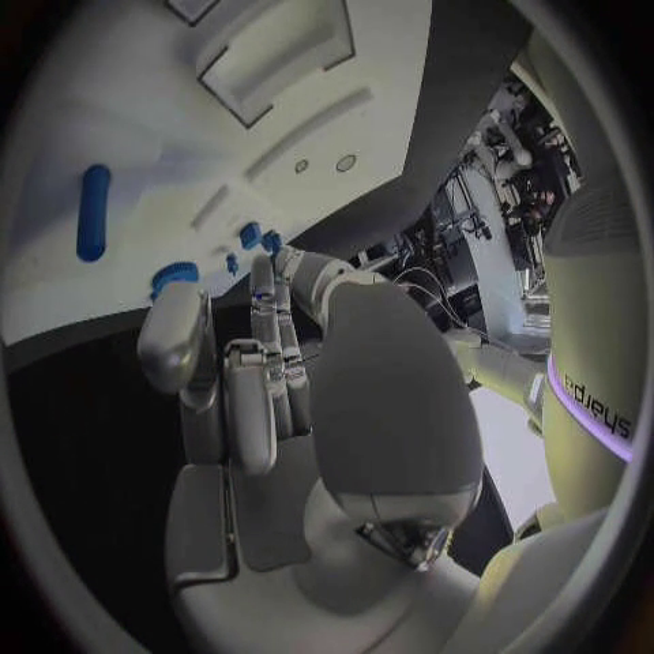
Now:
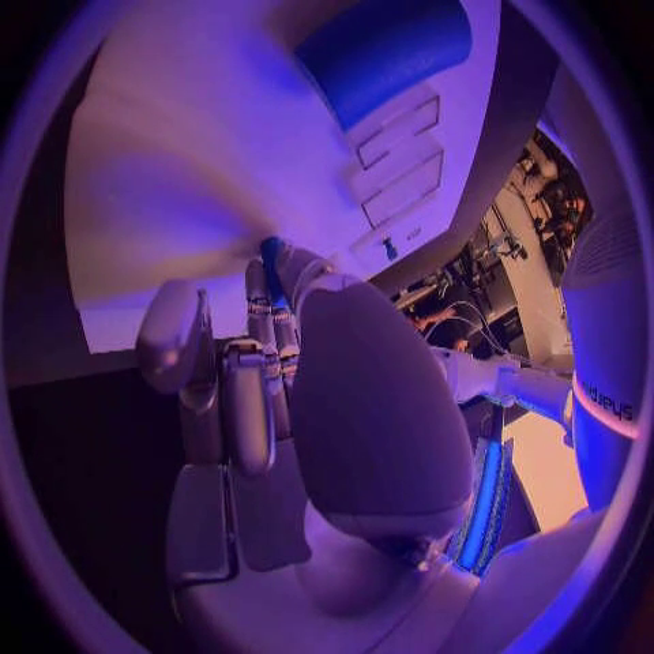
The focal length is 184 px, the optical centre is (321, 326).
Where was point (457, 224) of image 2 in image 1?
[413, 171]
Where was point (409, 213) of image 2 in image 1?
[328, 122]
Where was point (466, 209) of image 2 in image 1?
[425, 150]
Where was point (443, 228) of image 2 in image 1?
[394, 173]
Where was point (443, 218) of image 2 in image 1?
[392, 153]
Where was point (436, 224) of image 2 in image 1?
[383, 160]
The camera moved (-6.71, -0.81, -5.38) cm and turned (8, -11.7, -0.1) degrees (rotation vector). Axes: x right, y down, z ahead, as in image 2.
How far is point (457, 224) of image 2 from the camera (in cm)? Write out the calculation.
Same point in image 1: (413, 171)
Lens distortion: too large to triangulate
Depth ≈ 27.5 cm
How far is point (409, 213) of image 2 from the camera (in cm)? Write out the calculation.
Same point in image 1: (328, 122)
Lens distortion: too large to triangulate
Depth ≈ 17.2 cm
